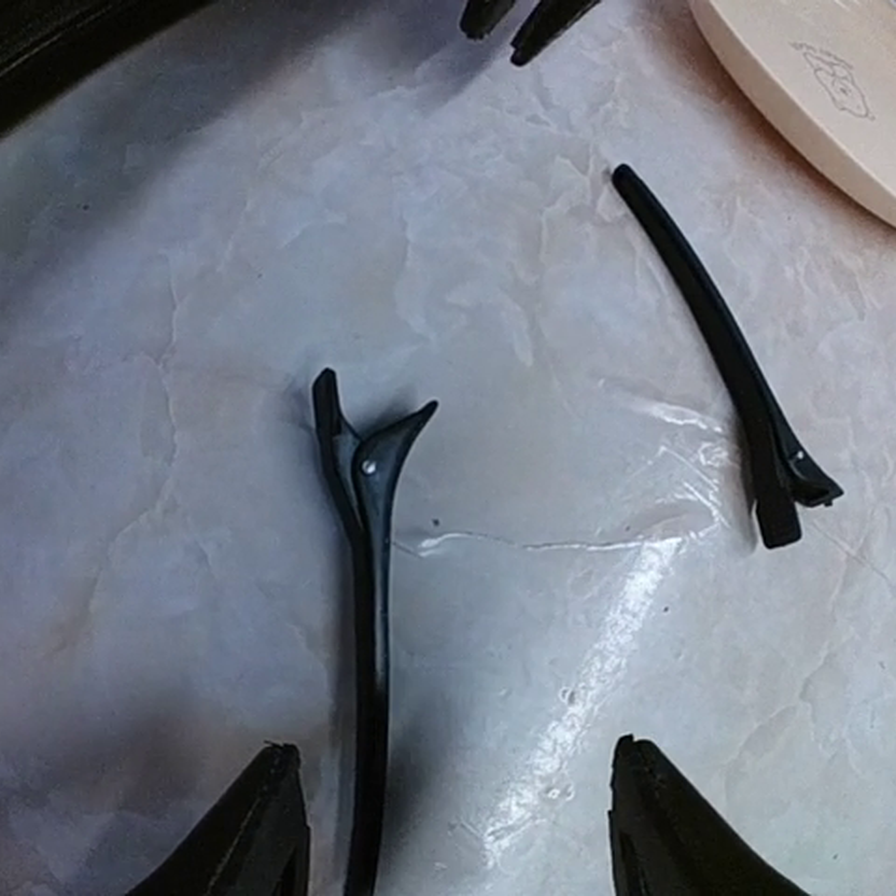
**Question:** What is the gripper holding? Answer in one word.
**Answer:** Nothing

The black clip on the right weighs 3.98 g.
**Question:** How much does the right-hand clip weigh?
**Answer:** The right-hand clip weighs 3.98 g.

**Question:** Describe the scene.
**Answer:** Two slim black hair clips lie on a pale, marbled surface with a glossy, creased clear covering. A cream, round-edged object with a small line drawing is partly visible at the top right. Dark gripper fingers show at the bottom edge, and other dark items are cut off along the top.

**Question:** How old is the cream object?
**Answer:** I can't tell its age from the photo.

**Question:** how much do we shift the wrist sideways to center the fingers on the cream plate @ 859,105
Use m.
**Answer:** 0.19 to the right

